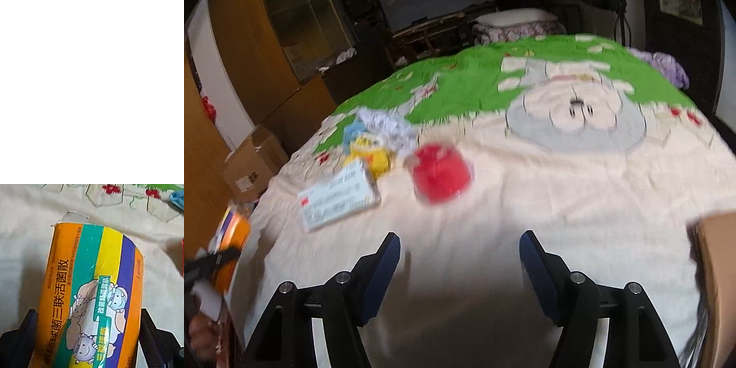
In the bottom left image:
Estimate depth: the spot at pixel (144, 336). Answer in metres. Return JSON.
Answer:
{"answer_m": 0.104}
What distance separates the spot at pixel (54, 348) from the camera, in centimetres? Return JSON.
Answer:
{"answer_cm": 9.7}
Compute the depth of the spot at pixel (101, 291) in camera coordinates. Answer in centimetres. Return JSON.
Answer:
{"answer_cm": 10.0}
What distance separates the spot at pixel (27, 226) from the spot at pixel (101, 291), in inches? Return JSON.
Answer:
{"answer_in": 6.6}
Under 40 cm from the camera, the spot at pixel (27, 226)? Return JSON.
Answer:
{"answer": true}
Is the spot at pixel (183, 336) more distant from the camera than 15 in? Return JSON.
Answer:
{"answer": false}
